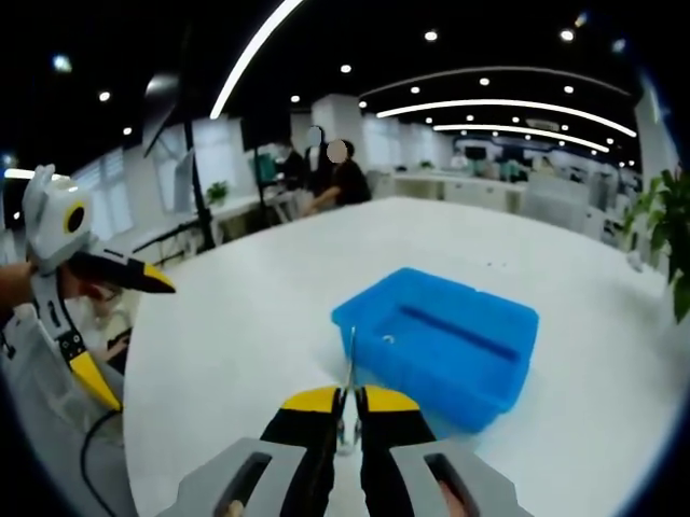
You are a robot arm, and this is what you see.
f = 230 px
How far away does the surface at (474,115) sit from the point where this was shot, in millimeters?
I'd say 3322 mm.
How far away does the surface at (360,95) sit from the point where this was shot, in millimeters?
I'd say 3043 mm.
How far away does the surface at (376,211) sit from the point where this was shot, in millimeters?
I'd say 818 mm.
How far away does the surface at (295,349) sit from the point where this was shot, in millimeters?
I'd say 245 mm.
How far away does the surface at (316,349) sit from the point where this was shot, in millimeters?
I'd say 243 mm.
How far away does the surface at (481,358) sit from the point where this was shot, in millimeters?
I'd say 196 mm.
